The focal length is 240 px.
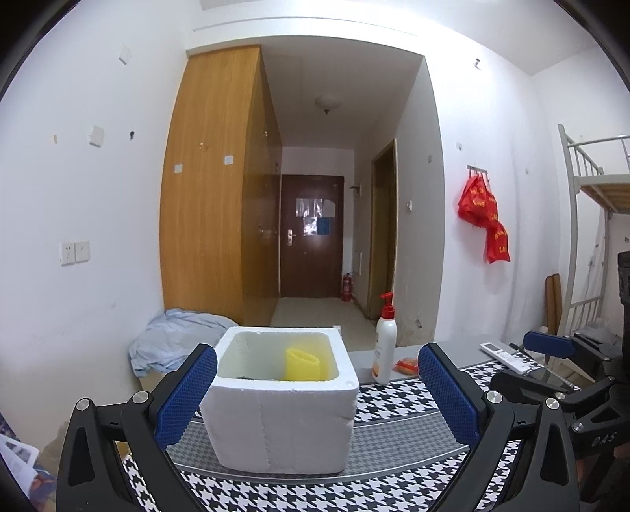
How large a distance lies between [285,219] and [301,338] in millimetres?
3653

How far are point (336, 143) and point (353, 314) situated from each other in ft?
8.703

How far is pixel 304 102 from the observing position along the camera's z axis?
221.1 centimetres

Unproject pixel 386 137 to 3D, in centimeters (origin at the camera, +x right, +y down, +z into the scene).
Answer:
(75.8, -149.4, 228.9)

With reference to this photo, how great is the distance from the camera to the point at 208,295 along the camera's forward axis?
1449mm

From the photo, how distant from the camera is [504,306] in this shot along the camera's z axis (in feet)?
4.898

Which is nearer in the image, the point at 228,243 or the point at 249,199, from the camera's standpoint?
the point at 228,243

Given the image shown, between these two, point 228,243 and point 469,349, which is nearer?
point 469,349

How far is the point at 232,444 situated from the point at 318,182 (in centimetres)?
396.4

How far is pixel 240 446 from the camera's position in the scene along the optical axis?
23.0 cm

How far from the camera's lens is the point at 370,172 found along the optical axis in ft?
9.498

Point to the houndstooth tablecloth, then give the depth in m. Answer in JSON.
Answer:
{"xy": [393, 402], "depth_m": 0.413}

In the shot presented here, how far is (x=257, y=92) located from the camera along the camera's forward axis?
4.599 feet

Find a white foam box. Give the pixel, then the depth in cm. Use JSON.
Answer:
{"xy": [282, 414], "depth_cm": 22.4}

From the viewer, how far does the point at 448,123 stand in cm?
125.6

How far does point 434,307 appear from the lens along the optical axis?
1.510 meters

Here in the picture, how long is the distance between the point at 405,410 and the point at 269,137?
252.8 centimetres

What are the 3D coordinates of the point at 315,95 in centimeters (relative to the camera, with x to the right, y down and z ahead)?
(-1.1, -188.4, 207.0)

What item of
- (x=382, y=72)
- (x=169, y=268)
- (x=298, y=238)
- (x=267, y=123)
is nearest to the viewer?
(x=169, y=268)

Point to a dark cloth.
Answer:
(243,378)

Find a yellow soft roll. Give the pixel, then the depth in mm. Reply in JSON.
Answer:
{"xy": [302, 364], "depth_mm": 344}
